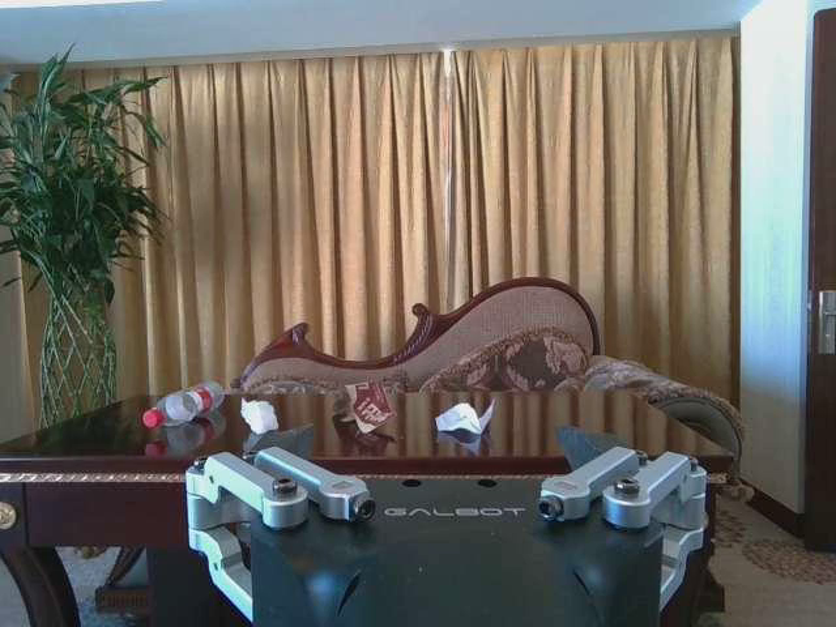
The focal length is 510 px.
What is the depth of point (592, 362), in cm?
213.2
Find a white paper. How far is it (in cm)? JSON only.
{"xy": [256, 412], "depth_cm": 91.7}
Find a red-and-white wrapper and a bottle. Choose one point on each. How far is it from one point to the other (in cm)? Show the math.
Red-and-white wrapper: pixel (370, 408), depth ≈ 94.6 cm
Bottle: pixel (180, 405), depth ≈ 95.7 cm
Offset in the image plane ≈ 35.7 cm
Depth offset = 95.7 − 94.6 = 1.1 cm
Straight-line distance = √(offset in the image plane² + depth offset²) = √(35.7² + 1.1²) = 35.7 cm
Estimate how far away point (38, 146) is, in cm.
219.6
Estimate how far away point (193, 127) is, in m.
2.935
